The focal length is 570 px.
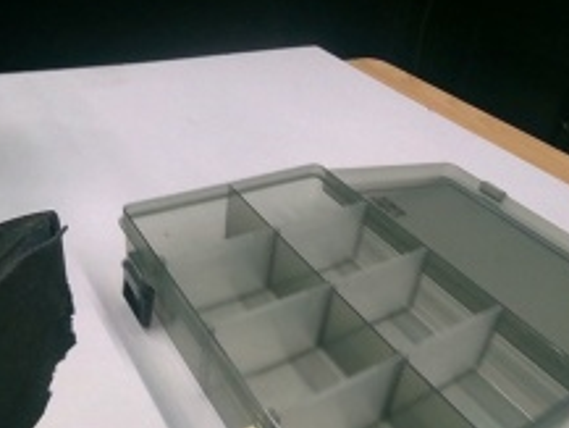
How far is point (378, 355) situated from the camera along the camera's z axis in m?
0.25

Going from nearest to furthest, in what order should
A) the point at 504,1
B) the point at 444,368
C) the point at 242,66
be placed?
the point at 444,368 < the point at 242,66 < the point at 504,1

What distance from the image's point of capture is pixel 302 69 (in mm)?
632

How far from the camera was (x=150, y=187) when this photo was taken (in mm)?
394

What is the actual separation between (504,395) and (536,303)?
0.08m

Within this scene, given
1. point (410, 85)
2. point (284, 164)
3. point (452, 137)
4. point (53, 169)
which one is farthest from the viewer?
point (410, 85)

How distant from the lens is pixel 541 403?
0.27 meters

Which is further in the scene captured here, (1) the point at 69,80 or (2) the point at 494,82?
(2) the point at 494,82

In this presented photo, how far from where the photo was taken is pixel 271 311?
250mm

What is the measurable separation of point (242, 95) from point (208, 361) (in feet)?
1.17

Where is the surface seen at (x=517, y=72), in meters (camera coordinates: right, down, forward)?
(0.650, -0.395, 1.581)

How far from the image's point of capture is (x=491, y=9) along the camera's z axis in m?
1.56

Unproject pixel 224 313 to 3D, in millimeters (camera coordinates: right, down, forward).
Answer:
(-32, 52, 300)

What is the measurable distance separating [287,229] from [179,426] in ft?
0.36

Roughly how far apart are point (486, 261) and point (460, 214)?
2.02 inches

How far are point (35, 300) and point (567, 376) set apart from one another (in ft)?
0.77

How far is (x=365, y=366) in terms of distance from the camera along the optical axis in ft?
0.84

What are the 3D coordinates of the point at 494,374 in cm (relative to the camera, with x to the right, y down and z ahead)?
(10.2, 7.8, 28.1)

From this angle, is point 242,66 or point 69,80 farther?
point 242,66

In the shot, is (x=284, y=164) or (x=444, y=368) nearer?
(x=444, y=368)

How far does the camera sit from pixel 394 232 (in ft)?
1.04

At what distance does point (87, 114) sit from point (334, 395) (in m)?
0.36

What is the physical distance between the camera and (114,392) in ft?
0.83
